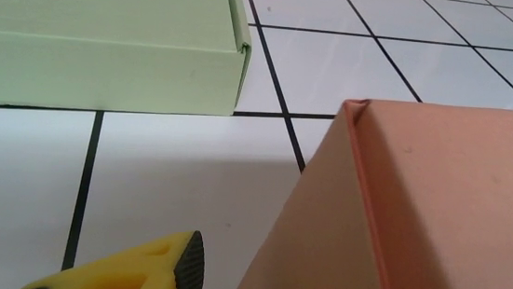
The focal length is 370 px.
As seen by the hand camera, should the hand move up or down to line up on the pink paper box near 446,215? up
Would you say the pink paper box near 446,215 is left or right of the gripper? right
